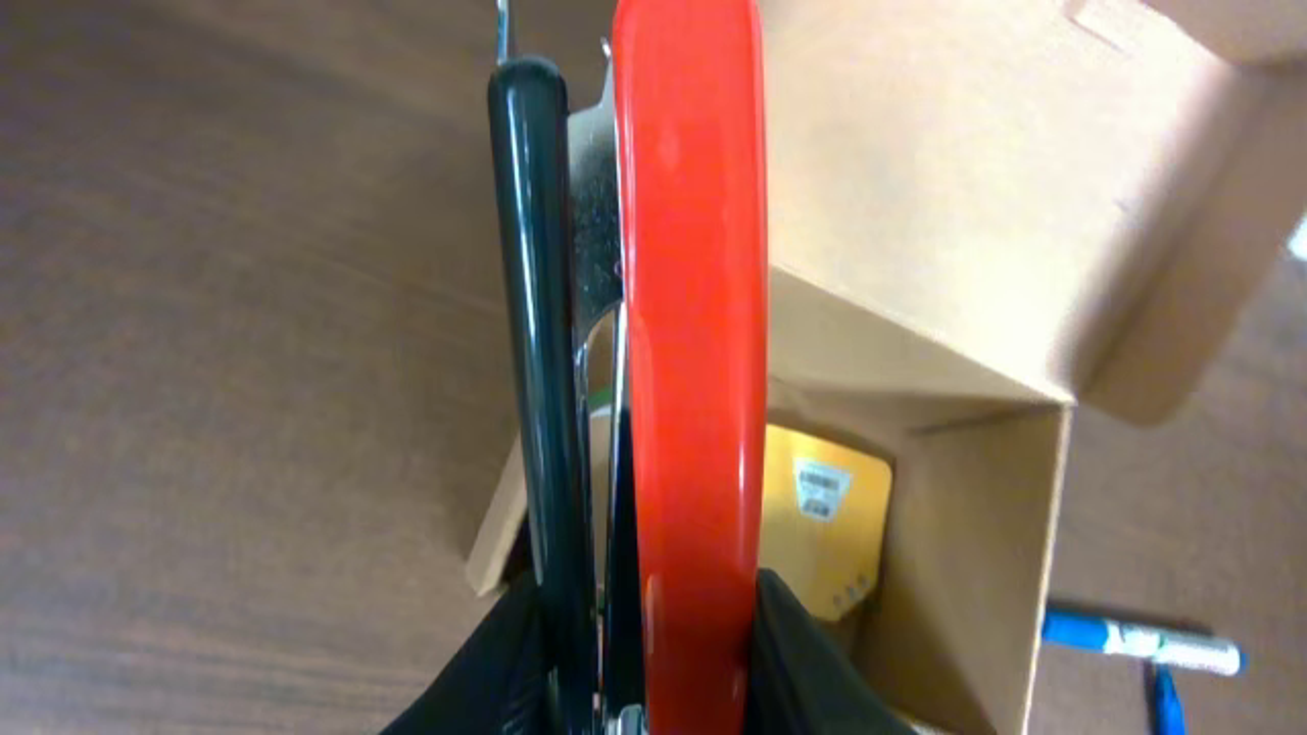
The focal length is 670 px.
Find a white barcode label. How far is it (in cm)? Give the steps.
Position in the image: (824, 480)
Edges: (808, 516), (825, 464)
Span in pixels = sqrt((825 - 808)^2 + (516 - 464)^2) = 55 px
Physical span: about 2.6 cm
Depth = focal length * physical span / span in pixels = 670 * 2.6 / 55 = 31.7 cm
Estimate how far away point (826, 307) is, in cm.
23.3
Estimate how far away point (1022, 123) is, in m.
0.22
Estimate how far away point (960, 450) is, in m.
0.28
